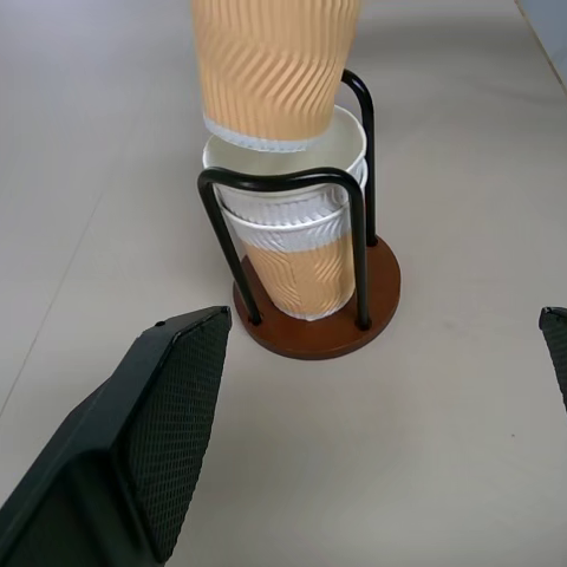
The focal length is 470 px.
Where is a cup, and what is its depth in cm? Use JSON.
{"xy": [272, 56], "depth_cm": 14.8}
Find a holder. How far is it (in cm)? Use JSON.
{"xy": [340, 333], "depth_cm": 24.4}
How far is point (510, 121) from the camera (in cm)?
36.4
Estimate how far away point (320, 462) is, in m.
0.224
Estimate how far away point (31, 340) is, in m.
0.283
